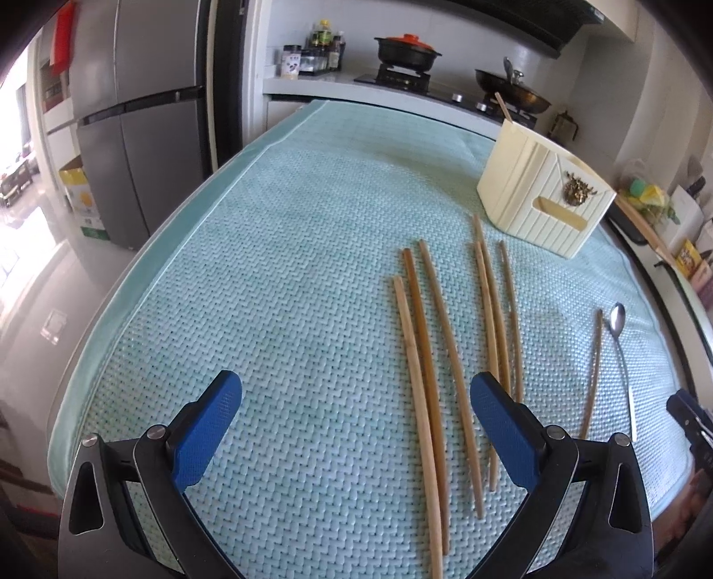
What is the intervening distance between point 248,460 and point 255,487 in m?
0.015

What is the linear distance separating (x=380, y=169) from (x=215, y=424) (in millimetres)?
359

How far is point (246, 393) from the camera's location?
0.145 meters

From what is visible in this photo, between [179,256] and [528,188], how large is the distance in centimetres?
36.4

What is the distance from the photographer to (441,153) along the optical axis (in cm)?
45.9

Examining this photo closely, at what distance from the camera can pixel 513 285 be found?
23.7 centimetres

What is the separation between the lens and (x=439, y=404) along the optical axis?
157 millimetres

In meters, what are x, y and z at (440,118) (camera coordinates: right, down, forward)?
(0.241, -0.492, 0.626)

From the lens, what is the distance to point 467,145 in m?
0.549

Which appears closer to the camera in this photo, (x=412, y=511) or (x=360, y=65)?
(x=412, y=511)

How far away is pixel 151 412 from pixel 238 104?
2.597 ft

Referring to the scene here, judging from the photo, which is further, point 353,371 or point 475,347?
point 475,347

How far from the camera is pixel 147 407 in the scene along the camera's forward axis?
0.394ft

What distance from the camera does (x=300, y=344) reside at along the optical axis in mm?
172

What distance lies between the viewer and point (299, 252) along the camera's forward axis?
0.227 meters

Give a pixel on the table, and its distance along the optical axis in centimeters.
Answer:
[276, 276], 20.6 centimeters

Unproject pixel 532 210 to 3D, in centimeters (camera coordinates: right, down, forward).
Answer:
(21.5, -10.1, 27.2)

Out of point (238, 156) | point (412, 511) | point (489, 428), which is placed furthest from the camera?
point (238, 156)
